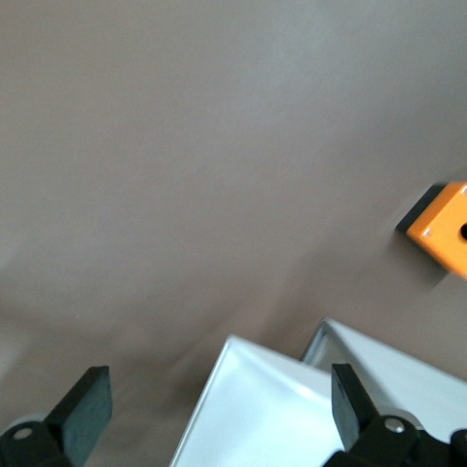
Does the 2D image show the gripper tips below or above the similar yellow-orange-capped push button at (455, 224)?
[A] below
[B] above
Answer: [A] below
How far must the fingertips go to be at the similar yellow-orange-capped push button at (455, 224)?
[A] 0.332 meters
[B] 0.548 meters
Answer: [A] 0.332 meters
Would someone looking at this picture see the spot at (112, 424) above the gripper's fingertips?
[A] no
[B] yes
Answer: [A] no
